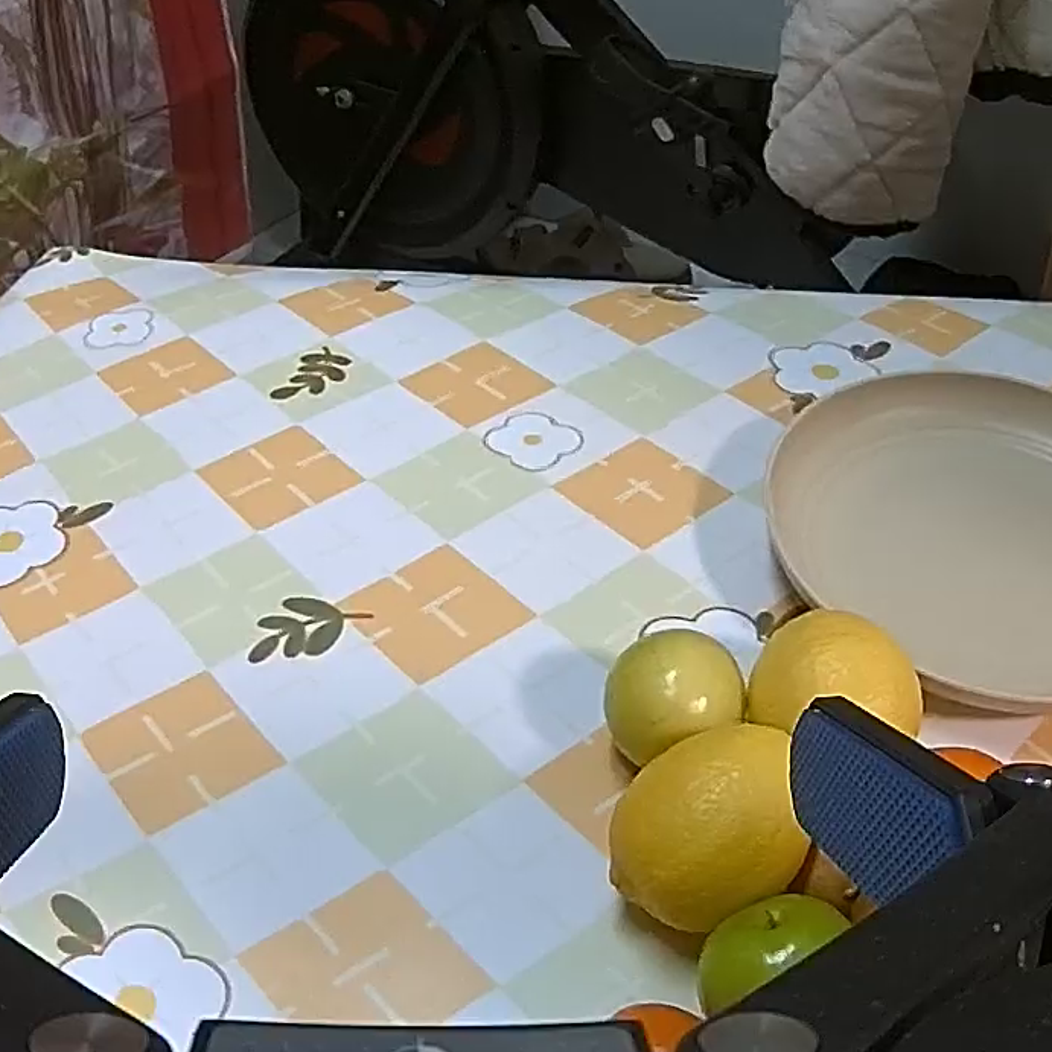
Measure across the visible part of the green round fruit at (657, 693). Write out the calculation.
Actual size ≈ 4.6 cm
Opposite edges: (605, 718), (734, 658)
Apparent size = sqrt((734 - 605)^2 + (718 - 658)^2) = 142 px
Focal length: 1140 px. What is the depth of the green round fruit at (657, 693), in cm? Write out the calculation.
Depth = focal length * actual size / apparent size = 1140 * 4.6 / 142 = 36.9 cm
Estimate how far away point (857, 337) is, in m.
0.570
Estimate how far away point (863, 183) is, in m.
0.904
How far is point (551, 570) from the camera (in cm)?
44.8
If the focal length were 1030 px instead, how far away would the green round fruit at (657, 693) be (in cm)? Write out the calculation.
Depth = focal length * actual size / apparent size = 1030 * 4.6 / 142 = 33.4 cm
